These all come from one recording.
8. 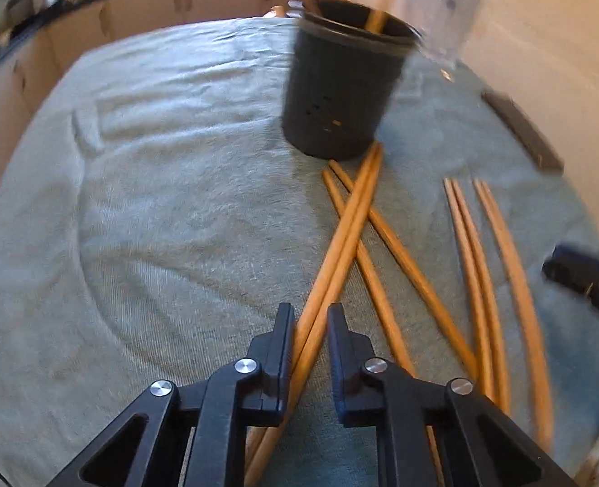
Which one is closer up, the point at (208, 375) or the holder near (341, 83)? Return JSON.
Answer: {"result": "point at (208, 375)"}
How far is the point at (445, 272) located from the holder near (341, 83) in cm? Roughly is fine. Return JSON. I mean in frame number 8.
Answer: {"result_cm": 13}
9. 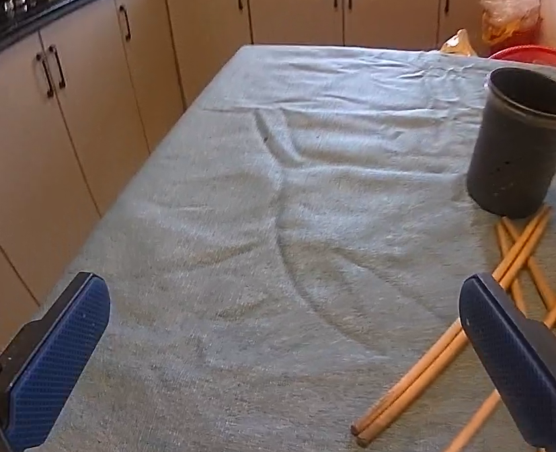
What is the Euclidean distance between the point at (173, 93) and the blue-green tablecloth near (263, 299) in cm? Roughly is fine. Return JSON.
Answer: {"result_cm": 161}
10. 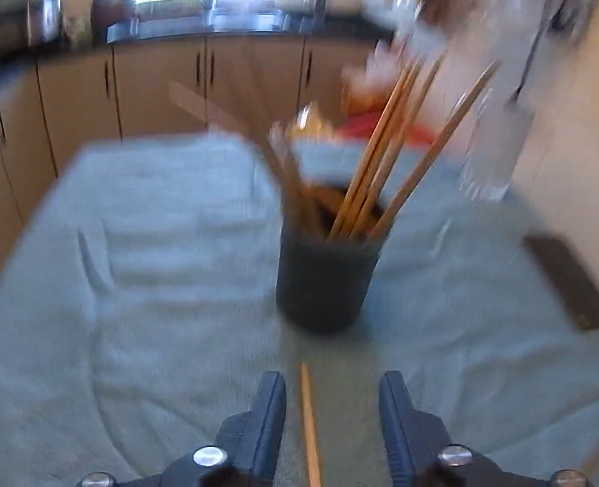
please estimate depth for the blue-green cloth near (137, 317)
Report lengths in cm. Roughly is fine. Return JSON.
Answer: {"result_cm": 30}
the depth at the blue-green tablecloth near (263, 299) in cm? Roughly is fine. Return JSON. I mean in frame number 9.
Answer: {"result_cm": 27}
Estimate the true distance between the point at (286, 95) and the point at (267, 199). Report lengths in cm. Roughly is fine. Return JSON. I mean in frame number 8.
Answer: {"result_cm": 7}
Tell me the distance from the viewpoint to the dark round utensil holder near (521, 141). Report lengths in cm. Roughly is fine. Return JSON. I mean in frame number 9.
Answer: {"result_cm": 26}
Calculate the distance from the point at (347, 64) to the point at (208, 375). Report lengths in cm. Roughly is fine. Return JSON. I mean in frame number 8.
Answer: {"result_cm": 18}
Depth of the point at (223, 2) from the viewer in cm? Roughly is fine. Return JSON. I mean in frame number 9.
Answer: {"result_cm": 144}
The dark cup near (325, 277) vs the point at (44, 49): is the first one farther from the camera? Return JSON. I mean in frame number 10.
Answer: {"result": false}
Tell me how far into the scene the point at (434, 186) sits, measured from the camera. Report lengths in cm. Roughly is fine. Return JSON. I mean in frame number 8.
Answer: {"result_cm": 20}
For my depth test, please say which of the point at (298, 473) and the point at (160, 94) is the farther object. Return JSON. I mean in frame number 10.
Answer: {"result": "point at (160, 94)"}
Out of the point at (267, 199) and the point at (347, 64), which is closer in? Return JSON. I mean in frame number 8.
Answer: {"result": "point at (347, 64)"}
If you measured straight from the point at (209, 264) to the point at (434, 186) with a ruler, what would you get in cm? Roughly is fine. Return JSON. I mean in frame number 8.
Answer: {"result_cm": 17}
